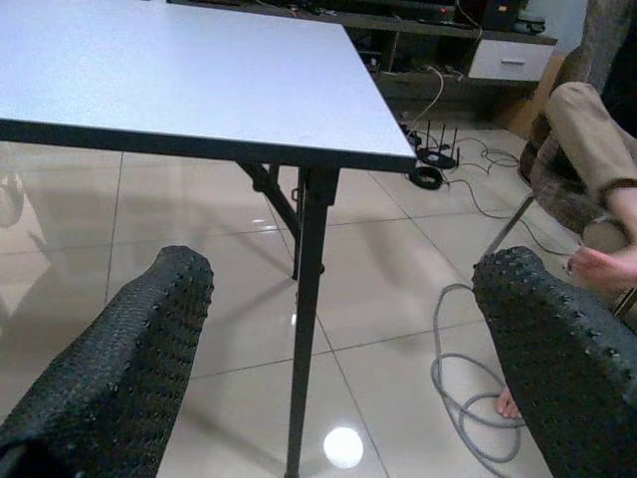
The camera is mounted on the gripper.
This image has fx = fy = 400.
From this vantage point, how far off is point [426, 379], in cm? Digits only.
96.0
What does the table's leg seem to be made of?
Black-painted metal
What is the depth value of the black corner leg at [305, 320], in cm? Digits only.
53.2
Let me check the distance from the black corner leg at [305, 320] to point [375, 450]. (Unit: cm) Digits only.
45.3
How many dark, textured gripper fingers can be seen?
There are two gripper fingers in view.
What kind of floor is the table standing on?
Shiny, light-coloured tiles
Quick one: depth of point [594, 454], in cm? Digits only.
6.4
